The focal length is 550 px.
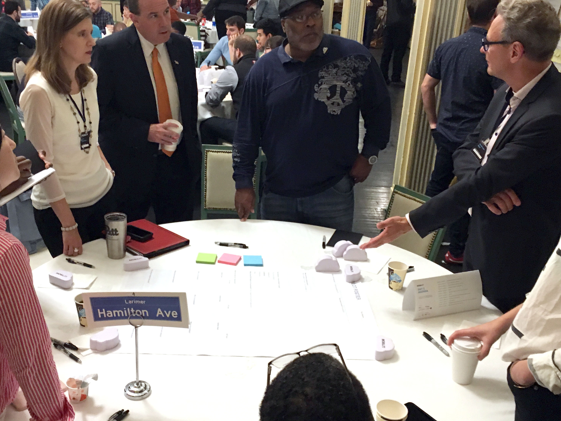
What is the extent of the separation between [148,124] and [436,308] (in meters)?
1.60

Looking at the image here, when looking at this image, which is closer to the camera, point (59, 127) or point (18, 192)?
point (18, 192)

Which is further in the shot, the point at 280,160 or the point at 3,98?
the point at 3,98

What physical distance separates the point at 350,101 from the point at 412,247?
705 millimetres

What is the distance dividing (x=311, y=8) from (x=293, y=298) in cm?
128

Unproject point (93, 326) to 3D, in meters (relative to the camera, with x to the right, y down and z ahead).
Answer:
(-0.49, 0.30, 1.42)

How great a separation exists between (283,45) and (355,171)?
67cm

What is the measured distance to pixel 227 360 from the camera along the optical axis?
5.03 ft

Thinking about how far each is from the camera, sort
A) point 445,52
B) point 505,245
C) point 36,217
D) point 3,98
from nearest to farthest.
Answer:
point 505,245, point 36,217, point 445,52, point 3,98

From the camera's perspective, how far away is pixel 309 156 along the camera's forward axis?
2507mm

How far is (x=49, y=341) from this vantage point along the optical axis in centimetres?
120

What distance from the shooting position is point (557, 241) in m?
1.83

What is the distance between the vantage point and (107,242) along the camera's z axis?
206 centimetres

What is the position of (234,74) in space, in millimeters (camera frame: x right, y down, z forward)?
(-377, -1100, 4500)

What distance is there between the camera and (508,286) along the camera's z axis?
1890mm

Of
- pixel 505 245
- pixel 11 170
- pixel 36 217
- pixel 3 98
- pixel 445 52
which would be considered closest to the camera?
pixel 11 170

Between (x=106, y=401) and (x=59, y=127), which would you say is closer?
(x=106, y=401)

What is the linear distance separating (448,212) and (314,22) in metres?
1.03

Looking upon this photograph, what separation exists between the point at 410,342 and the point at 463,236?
225 centimetres

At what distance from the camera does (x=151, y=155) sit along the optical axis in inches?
107

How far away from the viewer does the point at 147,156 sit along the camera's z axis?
2722mm

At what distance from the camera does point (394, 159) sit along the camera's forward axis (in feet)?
20.5

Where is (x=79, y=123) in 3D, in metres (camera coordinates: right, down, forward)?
(-0.78, -0.34, 2.13)
